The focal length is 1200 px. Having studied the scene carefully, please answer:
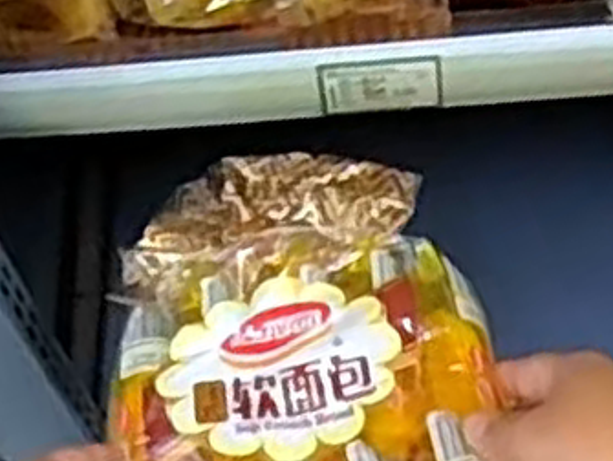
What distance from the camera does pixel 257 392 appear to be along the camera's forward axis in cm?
54.5

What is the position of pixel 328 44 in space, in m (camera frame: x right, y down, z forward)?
(0.011, -0.095, 0.611)

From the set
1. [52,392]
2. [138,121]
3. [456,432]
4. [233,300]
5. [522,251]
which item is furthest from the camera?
[522,251]

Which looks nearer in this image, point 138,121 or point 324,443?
point 324,443

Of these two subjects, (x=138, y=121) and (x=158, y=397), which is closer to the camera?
(x=158, y=397)

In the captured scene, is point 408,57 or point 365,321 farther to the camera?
point 408,57

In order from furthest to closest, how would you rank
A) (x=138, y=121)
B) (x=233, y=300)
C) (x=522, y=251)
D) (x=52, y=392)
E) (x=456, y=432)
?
(x=522, y=251)
(x=52, y=392)
(x=138, y=121)
(x=233, y=300)
(x=456, y=432)

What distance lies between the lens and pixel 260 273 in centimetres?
59.3

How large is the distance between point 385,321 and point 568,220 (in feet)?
1.102

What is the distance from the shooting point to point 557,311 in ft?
2.679

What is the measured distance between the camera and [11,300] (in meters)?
0.667

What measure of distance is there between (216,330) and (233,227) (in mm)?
79

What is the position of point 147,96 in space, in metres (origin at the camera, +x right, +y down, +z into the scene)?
(-0.084, -0.071, 0.636)

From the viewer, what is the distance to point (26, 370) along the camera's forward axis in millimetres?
710

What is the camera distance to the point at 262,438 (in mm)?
527

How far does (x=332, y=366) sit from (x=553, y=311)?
316mm

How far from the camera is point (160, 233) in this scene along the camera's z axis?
0.649m

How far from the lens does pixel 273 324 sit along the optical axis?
0.567 m

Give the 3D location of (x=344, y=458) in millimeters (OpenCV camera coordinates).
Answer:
(17, 98, 526)

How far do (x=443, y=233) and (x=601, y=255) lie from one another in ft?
0.382

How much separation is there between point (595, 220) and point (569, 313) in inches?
3.06

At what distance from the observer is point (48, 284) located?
0.950 metres

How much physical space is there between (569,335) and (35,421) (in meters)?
0.353
